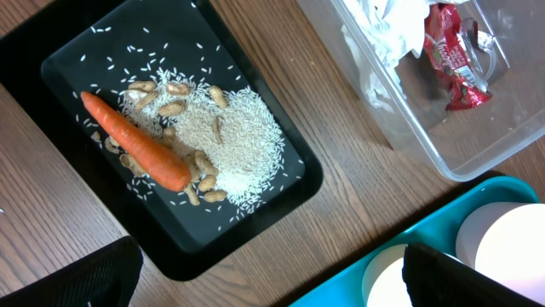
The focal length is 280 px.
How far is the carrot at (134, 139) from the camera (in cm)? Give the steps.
True size ≈ 13.6 cm
Opposite edges: (82, 93), (186, 185)
Size in pixels = √((186 − 82)² + (185 − 93)²) = 139 px
Depth = focal length × true size / size in pixels = 280 × 13.6 / 139 = 27.4 cm
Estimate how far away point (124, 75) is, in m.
0.278
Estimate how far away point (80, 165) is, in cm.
25.8
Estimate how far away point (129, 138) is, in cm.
26.3
